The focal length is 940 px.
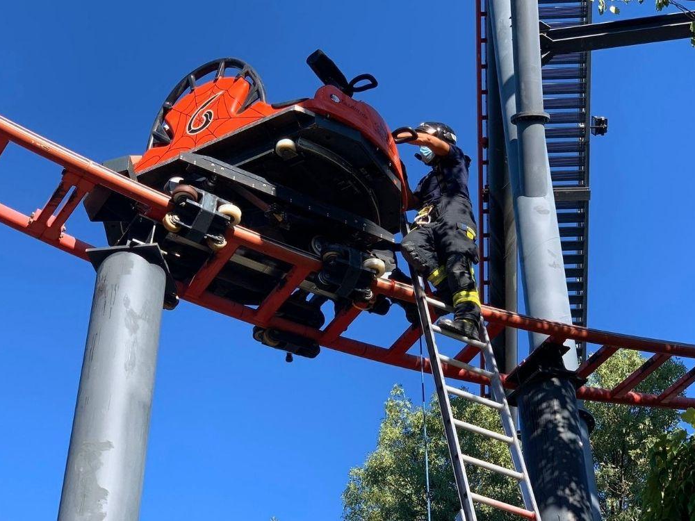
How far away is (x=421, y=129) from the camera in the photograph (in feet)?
24.9

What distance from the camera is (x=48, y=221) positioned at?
21.4ft

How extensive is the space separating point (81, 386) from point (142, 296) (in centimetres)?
72

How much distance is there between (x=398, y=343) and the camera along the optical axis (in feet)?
25.3

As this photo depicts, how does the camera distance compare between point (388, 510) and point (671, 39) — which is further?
point (388, 510)

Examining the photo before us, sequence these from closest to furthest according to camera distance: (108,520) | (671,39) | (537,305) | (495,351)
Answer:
1. (108,520)
2. (537,305)
3. (671,39)
4. (495,351)

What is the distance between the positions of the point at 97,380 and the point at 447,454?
51.1ft

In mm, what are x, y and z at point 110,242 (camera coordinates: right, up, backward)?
(-1674, 126, -6702)

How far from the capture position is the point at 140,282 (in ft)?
19.4

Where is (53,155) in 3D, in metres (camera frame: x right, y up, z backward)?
(-1.88, 0.67, -6.08)

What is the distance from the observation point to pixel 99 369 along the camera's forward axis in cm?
541

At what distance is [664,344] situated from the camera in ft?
25.2

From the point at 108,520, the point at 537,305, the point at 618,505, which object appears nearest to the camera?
the point at 108,520

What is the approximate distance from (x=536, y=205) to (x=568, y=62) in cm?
581

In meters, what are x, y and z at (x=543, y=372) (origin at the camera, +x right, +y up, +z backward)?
(1.49, -0.85, -7.10)

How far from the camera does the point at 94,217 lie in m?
6.62

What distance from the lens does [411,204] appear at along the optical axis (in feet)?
25.2

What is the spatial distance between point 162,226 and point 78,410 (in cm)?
166

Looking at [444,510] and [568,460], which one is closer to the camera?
[568,460]

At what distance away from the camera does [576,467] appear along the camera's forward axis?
259 inches

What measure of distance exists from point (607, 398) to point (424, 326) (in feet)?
7.96

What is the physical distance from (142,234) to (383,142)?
6.23 ft

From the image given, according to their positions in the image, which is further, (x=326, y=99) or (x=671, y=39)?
(x=671, y=39)
